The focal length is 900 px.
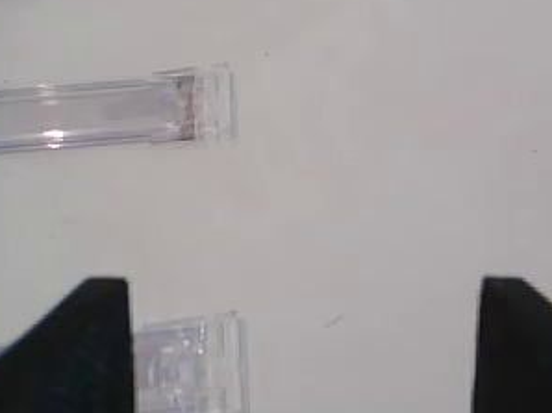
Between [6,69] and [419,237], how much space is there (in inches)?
7.38

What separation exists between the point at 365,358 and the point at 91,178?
12.7 centimetres

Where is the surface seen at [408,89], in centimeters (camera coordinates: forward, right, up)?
(37.7, 5.6, 4.9)

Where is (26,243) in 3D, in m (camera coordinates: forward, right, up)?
(0.337, -0.091, -0.013)

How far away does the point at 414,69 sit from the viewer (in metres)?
0.384

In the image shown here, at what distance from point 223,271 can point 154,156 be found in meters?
0.059

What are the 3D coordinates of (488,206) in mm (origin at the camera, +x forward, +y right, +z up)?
(346, 82, 0)

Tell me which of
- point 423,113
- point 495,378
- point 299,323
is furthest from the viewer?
point 423,113

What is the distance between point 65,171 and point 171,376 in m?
0.096

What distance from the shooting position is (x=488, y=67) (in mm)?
384

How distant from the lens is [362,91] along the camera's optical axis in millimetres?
377

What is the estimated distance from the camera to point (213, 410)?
30.2 centimetres

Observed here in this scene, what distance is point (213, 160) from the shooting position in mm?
357

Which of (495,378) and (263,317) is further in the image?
(263,317)

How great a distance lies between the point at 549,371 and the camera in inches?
3.71

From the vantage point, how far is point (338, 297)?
12.76 inches

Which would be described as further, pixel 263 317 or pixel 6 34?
pixel 6 34

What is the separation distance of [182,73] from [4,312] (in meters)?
0.124

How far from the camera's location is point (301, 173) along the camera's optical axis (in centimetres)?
35.3

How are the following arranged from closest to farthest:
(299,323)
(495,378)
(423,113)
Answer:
(495,378), (299,323), (423,113)

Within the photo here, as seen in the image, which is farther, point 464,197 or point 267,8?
point 267,8

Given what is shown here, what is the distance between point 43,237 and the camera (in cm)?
33.8

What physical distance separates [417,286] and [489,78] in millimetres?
107
